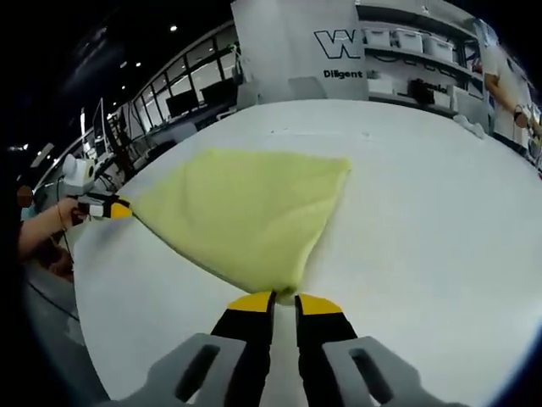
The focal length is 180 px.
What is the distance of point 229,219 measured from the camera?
19.0cm

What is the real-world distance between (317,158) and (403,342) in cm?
26.0

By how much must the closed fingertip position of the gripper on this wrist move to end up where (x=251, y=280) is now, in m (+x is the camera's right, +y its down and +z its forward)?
(-0.034, -0.002, 0.006)

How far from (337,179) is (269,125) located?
1.243ft

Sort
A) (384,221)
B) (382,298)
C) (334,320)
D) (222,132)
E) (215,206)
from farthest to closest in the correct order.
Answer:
1. (222,132)
2. (215,206)
3. (384,221)
4. (382,298)
5. (334,320)

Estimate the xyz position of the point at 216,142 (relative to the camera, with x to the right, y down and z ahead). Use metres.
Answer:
(-0.190, -0.208, 0.473)

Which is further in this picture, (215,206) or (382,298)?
(215,206)

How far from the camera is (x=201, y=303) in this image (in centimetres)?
12.5

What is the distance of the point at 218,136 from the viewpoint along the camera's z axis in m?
0.518

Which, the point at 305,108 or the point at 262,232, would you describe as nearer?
the point at 262,232

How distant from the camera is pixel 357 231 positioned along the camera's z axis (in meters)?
0.155

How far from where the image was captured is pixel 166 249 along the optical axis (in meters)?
0.179

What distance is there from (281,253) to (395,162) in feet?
0.753

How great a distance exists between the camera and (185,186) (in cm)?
27.6

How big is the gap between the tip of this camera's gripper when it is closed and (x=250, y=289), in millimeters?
36

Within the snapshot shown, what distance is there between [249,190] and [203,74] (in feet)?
13.877

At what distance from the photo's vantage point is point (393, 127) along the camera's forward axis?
1.171 ft

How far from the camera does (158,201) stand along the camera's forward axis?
264mm

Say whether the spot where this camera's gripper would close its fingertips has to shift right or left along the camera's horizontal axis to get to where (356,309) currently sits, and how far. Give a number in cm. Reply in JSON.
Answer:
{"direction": "right", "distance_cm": 4.2}

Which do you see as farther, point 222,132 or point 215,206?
point 222,132

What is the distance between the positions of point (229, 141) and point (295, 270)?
0.420 metres

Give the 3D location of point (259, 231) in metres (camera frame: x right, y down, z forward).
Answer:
(-0.020, 0.018, 0.164)

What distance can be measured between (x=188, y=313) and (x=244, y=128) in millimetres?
546

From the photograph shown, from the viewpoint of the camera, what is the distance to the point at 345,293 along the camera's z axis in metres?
0.115

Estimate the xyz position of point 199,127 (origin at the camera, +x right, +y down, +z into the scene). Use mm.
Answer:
(-990, -1033, 1830)

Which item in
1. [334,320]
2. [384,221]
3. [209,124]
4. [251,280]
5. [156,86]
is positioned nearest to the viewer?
[334,320]

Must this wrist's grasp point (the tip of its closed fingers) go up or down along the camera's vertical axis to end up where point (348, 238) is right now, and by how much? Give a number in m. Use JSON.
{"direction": "up", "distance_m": 0.032}
